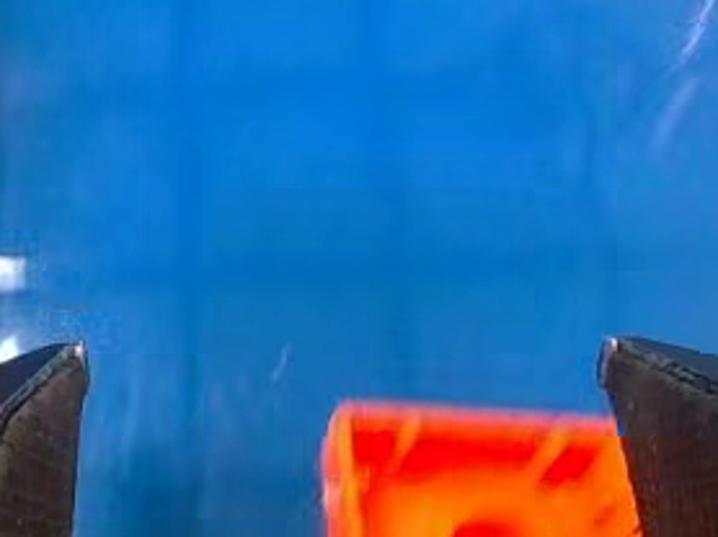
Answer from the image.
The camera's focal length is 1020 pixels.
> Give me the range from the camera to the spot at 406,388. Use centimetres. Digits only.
13.5
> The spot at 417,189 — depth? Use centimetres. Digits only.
15.0
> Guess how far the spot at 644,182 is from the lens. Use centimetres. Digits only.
15.6
